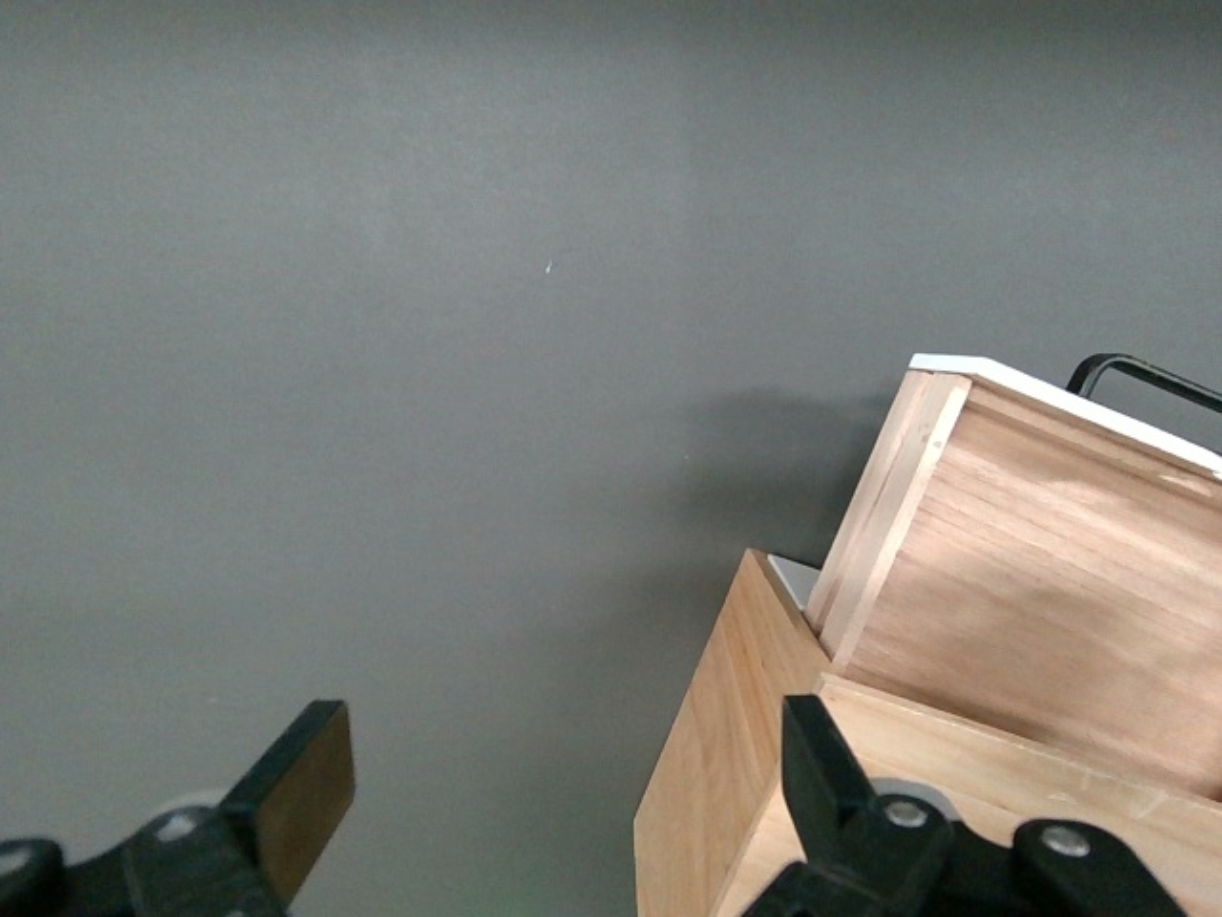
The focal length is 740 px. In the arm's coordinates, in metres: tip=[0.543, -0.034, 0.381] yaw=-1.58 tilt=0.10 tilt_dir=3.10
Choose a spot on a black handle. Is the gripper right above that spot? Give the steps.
Black handle: at (1127, 363)
Spot straight below the gripper: (604, 453)
Gap right in the image ≈ 0.283 m
Gap up in the image ≈ 0.068 m
Image right, in the arm's axes = (cos(yaw), sin(yaw)) = (cos(-1.58), sin(-1.58)) = (-0.009, -1.000)
Image up, in the arm's axes = (-sin(yaw), cos(yaw)) = (1.000, -0.009)
Move = gap right × image right + gap up × image up = 0.283 × (-0.009, -1.000) + 0.068 × (1.000, -0.009) = (0.065, -0.284) m
Target = tip + move = (0.543, -0.034) + (0.065, -0.284) = (0.608, -0.318) m
Distance to move = √(0.065² + (-0.284)²) = 0.291 m
Lined up (within 0.02 m)? 0.291 ≥ 0.02, so no
